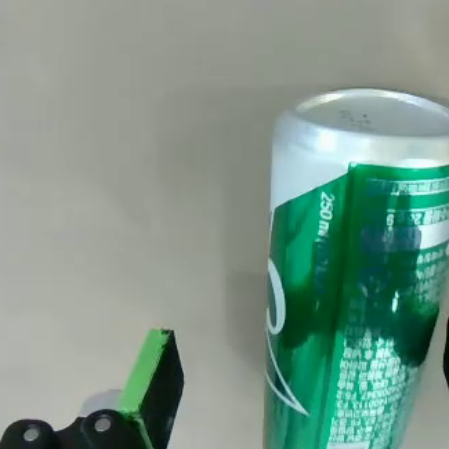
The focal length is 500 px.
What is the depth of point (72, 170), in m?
0.200
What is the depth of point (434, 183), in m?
0.109
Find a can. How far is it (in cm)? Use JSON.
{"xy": [370, 172], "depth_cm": 10.7}
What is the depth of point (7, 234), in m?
0.226
